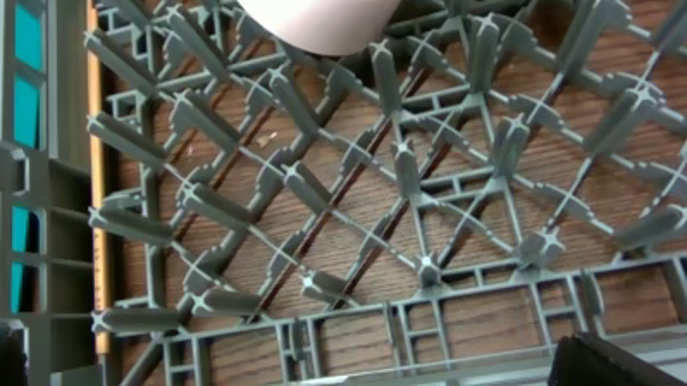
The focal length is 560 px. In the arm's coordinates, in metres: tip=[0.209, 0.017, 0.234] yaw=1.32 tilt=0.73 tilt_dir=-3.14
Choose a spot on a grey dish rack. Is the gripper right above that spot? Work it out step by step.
Grey dish rack: at (434, 95)
Going straight down, the gripper lands at: (383, 328)
Offset right in the image ~ 0.036 m
Offset up in the image ~ 0.136 m
Image right, in the arm's axes = (cos(yaw), sin(yaw)) = (cos(1.32), sin(1.32)) = (0.248, 0.969)
Image up, in the arm's axes = (-sin(yaw), cos(yaw)) = (-0.969, 0.248)
Move = offset right * image right + offset up * image up = 0.036 * (0.248, 0.969) + 0.136 * (-0.969, 0.248) = (-0.123, 0.069) m
Target = tip + move = (0.209, 0.017) + (-0.123, 0.069) = (0.086, 0.086) m
Distance to move = sqrt((-0.123)**2 + 0.069**2) = 0.141 m
Lined up (within 0.02 m)? 0.141 >= 0.02, so no
